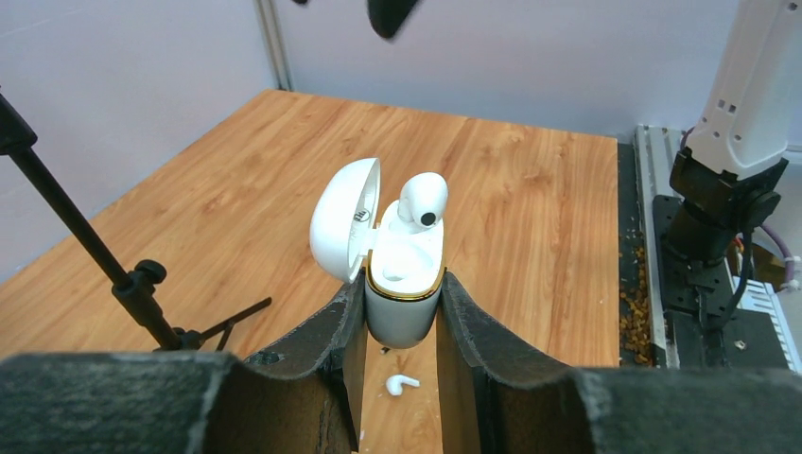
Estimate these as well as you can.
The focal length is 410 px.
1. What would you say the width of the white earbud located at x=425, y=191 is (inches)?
0.6 inches, roughly.
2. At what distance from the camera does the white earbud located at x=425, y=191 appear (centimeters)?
Roughly 12.9 centimeters.
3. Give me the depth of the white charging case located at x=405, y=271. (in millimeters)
Its depth is about 116 millimeters.
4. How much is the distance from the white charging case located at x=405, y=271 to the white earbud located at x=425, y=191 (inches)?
Approximately 1.1 inches.
